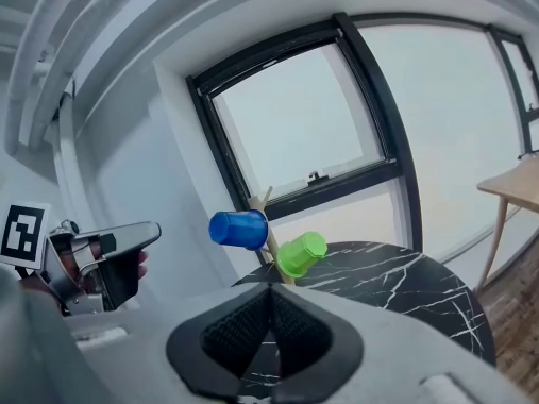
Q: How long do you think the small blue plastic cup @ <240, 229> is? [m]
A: 0.094
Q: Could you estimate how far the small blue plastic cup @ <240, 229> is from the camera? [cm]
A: 23.1
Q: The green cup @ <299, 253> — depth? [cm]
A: 26.0
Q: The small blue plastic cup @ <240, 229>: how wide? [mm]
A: 51
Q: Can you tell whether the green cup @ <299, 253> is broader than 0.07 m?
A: no
